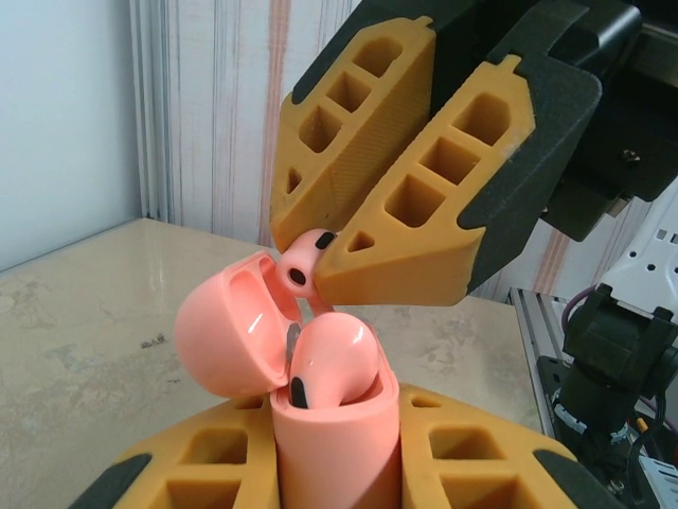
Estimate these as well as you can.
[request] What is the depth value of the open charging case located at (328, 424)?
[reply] 0.058 meters
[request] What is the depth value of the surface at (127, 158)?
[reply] 0.861 meters
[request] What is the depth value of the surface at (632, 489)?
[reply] 0.363 meters
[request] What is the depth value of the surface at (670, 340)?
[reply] 0.353 meters
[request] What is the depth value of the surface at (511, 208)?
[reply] 0.086 meters
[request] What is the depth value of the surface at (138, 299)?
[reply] 0.552 meters
